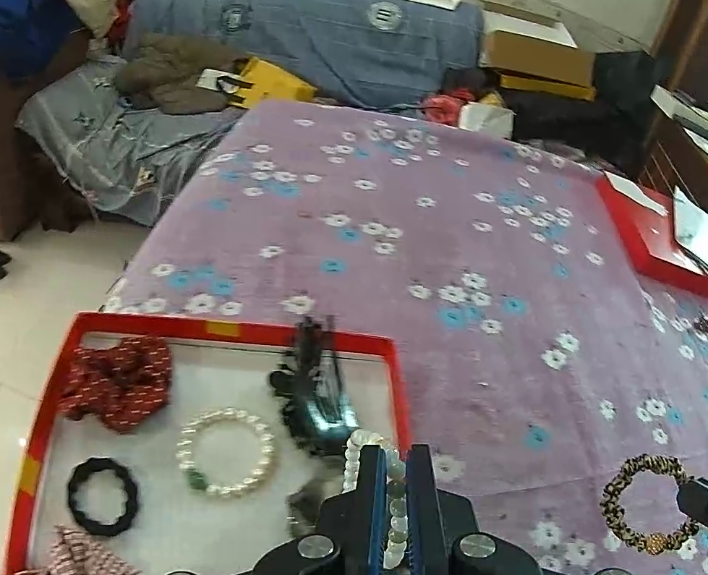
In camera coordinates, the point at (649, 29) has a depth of 54.2 in.
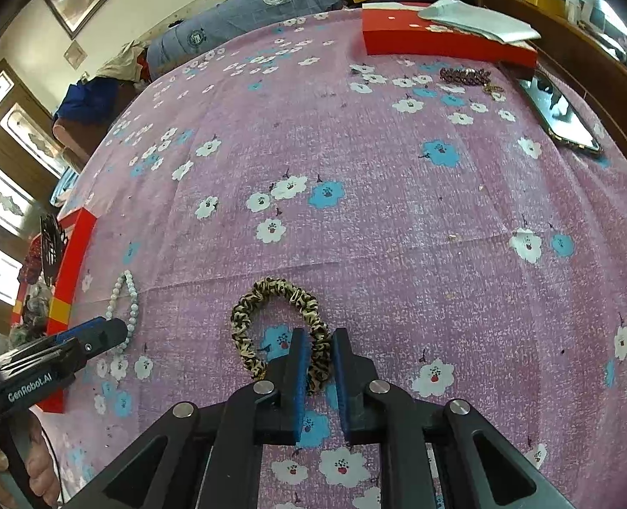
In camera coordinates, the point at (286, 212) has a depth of 6.6 in.
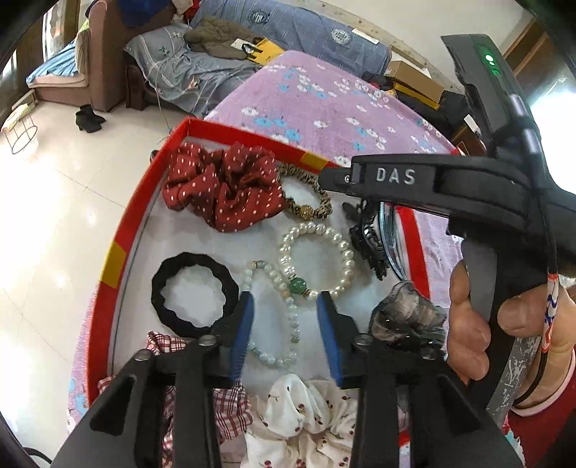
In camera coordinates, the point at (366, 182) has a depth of 3.6 in.
